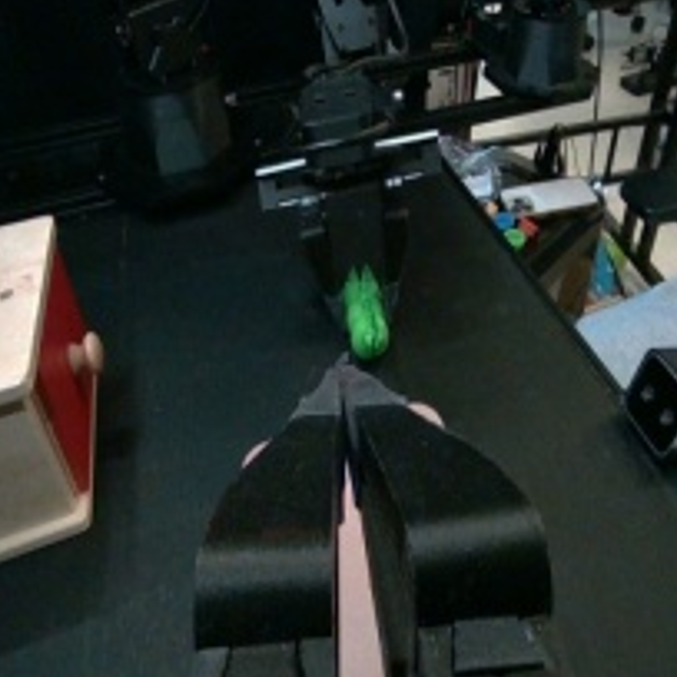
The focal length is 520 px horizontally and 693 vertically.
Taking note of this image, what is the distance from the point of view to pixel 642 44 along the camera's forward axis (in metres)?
2.71

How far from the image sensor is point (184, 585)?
1.072 feet

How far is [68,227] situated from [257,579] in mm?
593

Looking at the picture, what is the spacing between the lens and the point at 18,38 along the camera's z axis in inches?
25.46

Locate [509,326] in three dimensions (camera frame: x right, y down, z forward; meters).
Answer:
(0.147, -0.008, 0.448)

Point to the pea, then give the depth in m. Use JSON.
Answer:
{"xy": [360, 313], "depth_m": 0.429}

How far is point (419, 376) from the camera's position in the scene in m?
0.42

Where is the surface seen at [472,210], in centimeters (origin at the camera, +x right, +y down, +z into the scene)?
(14.5, -10.3, 55.8)

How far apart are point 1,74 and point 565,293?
2.906 feet

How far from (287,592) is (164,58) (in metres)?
0.58

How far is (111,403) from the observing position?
1.372 ft

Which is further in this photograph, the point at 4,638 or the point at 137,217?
the point at 137,217

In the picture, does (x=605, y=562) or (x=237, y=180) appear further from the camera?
(x=237, y=180)

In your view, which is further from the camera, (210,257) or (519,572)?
(210,257)

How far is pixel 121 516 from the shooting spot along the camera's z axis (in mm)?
357

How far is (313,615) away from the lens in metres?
0.07

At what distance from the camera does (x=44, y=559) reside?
341mm

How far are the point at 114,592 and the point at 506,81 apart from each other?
0.69 m
